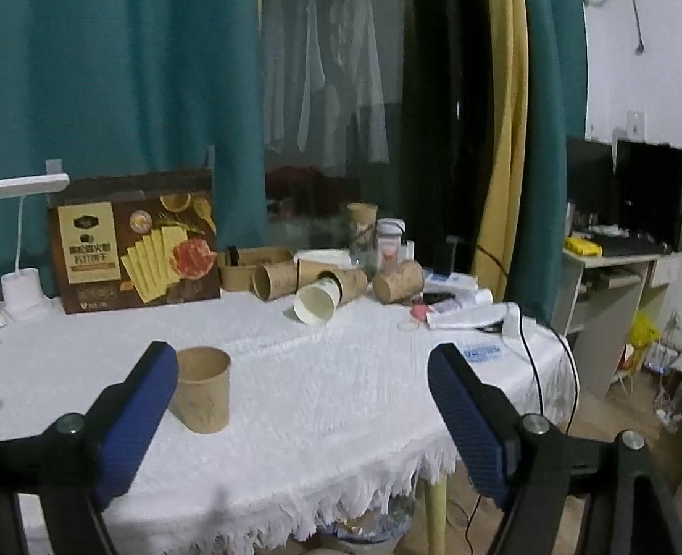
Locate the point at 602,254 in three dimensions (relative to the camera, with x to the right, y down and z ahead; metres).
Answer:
(0.917, -0.054, 1.093)

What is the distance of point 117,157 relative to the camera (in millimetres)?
662

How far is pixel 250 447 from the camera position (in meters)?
0.380

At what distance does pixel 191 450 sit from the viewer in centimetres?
36.2

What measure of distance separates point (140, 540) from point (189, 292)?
516 mm

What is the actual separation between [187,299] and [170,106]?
41.7cm

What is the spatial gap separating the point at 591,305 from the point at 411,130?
104.4 centimetres

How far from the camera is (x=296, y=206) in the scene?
49.88 inches

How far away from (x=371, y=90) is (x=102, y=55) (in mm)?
959

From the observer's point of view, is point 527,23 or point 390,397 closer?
point 390,397

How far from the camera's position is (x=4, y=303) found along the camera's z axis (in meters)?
0.583

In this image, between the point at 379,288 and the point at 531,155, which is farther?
the point at 531,155

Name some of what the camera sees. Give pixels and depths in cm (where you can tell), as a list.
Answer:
- small side table [610, 262]: 107.4 cm
- dark window [357, 46]
- yellow curtain [499, 64]: 95.2 cm

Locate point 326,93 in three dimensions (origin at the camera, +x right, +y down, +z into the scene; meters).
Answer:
(-0.038, -0.619, 1.173)

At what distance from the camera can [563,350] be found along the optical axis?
1.839 feet

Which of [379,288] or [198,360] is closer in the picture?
[198,360]

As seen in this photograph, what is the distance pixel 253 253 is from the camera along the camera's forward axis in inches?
33.32

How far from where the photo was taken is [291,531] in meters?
0.355
